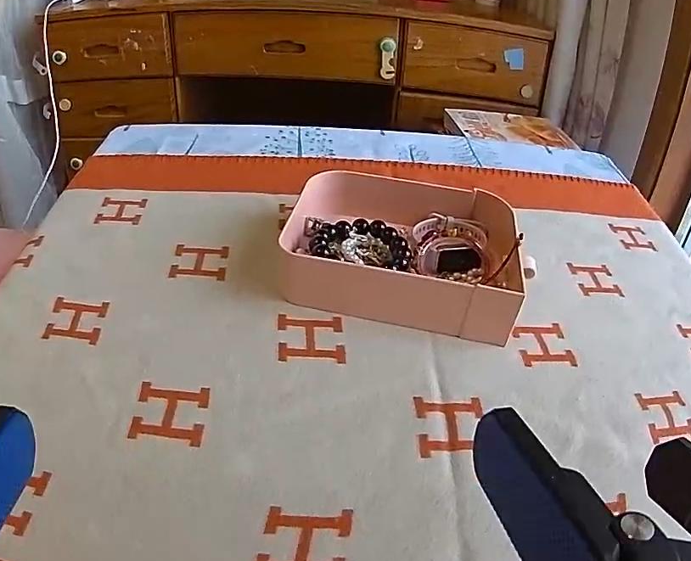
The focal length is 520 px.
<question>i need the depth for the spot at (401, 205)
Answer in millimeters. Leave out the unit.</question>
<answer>462</answer>
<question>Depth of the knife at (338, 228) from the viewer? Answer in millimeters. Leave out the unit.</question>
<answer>not in this picture</answer>
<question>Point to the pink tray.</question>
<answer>(386, 300)</answer>
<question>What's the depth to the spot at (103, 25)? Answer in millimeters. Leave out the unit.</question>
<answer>976</answer>
